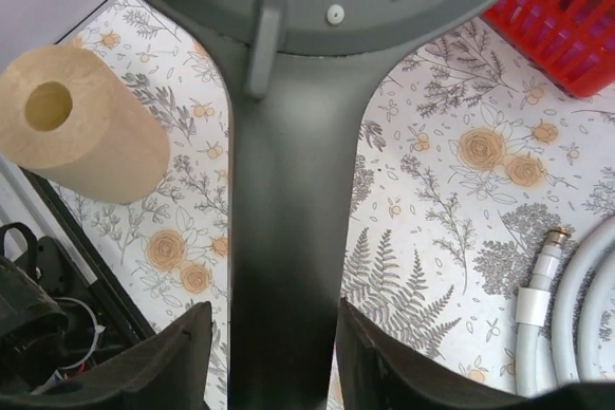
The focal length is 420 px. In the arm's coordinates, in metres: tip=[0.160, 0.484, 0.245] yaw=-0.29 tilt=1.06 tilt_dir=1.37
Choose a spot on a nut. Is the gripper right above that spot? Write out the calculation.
Nut: pixel (546, 259)
Where the gripper would land: (273, 311)
Error right in the image ≈ 0.186 m
Error up in the image ≈ 0.050 m
Image right, in the arm's axes = (cos(yaw), sin(yaw)) = (cos(-0.29), sin(-0.29)) = (0.958, -0.286)
Image up, in the arm's axes = (-sin(yaw), cos(yaw)) = (0.286, 0.958)
Move = error right × image right + error up × image up = 0.186 × (0.958, -0.286) + 0.050 × (0.286, 0.958) = (0.192, -0.005) m
New position = tip + move = (0.160, 0.484) + (0.192, -0.005) = (0.352, 0.479) m
Distance to move = √(0.192² + (-0.005)²) = 0.192 m
Lined up (within 0.02 m)? 0.192 ≥ 0.02, so no
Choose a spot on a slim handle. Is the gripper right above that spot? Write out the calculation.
Slim handle: pixel (282, 265)
Where the gripper would land: (273, 311)
Error right in the image ≈ 0.009 m
Error up in the image ≈ 0.010 m
Image right, in the arm's axes = (cos(yaw), sin(yaw)) = (cos(-0.29), sin(-0.29)) = (0.958, -0.286)
Image up, in the arm's axes = (-sin(yaw), cos(yaw)) = (0.286, 0.958)
Move = error right × image right + error up × image up = 0.009 × (0.958, -0.286) + 0.010 × (0.286, 0.958) = (0.011, 0.007) m
New position = tip + move = (0.160, 0.484) + (0.011, 0.007) = (0.171, 0.491) m
Distance to move = √(0.011² + 0.007²) = 0.013 m
Lined up (within 0.02 m)? 0.013 < 0.02, so yes
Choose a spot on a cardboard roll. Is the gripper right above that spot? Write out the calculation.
Cardboard roll: pixel (81, 120)
Where the gripper would land: (273, 311)
Error right in the image ≈ -0.164 m
Error up in the image ≈ 0.148 m
Image right, in the arm's axes = (cos(yaw), sin(yaw)) = (cos(-0.29), sin(-0.29)) = (0.958, -0.286)
Image up, in the arm's axes = (-sin(yaw), cos(yaw)) = (0.286, 0.958)
Move = error right × image right + error up × image up = -0.164 × (0.958, -0.286) + 0.148 × (0.286, 0.958) = (-0.115, 0.189) m
New position = tip + move = (0.160, 0.484) + (-0.115, 0.189) = (0.045, 0.673) m
Distance to move = √((-0.115)² + 0.189²) = 0.221 m
Lined up (within 0.02 m)? 0.221 ≥ 0.02, so no
